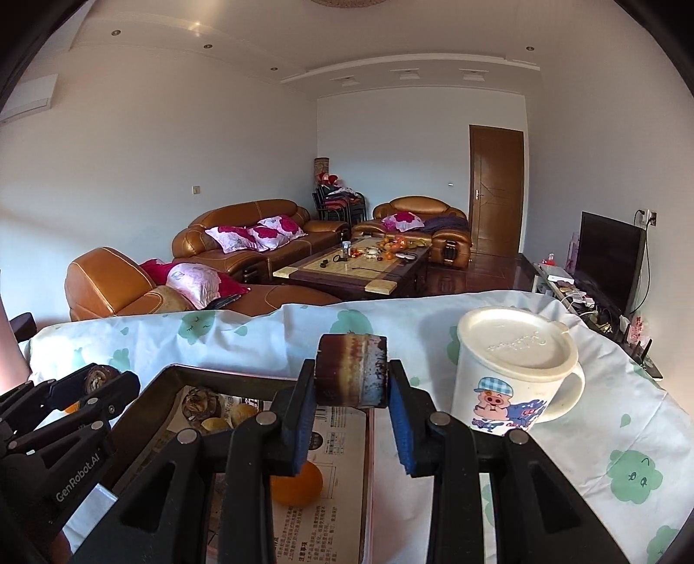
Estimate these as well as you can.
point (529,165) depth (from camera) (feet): 10.0
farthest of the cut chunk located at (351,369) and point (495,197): point (495,197)
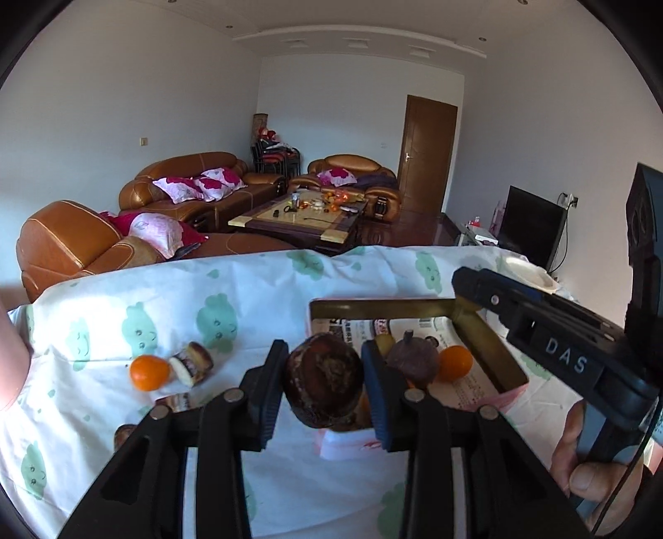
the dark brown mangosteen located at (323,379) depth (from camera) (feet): 0.3
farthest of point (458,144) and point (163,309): point (458,144)
